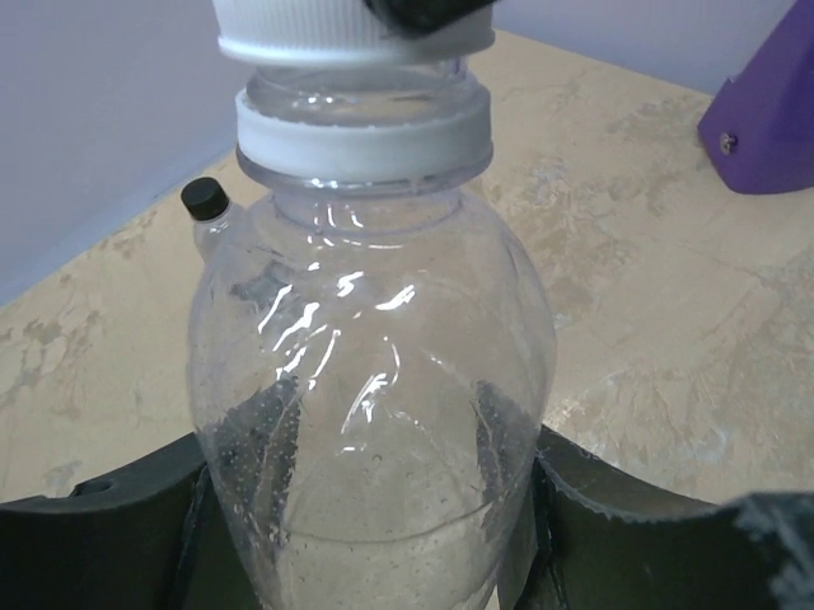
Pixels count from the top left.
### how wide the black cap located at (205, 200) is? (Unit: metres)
approx. 0.03 m

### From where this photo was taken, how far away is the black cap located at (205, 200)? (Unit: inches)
approx. 14 in

